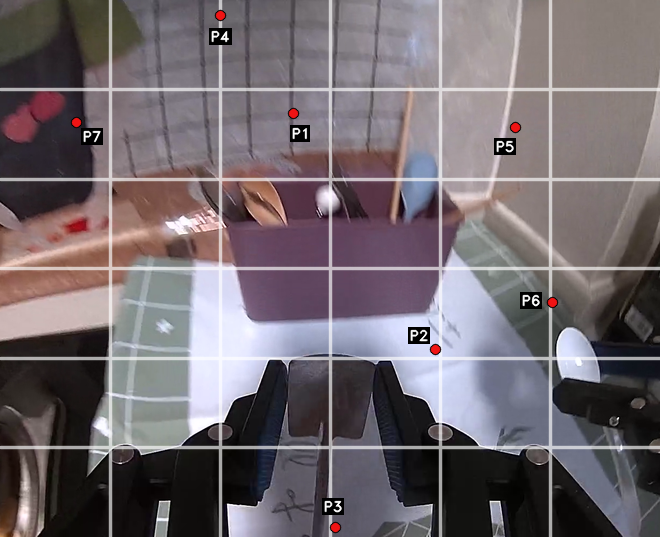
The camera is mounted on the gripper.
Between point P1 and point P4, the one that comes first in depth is point P4.
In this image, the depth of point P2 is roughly twenty-eight centimetres.
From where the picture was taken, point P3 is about sixteen centimetres away.
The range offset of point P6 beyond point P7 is seven centimetres.
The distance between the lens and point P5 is thirty-four centimetres.
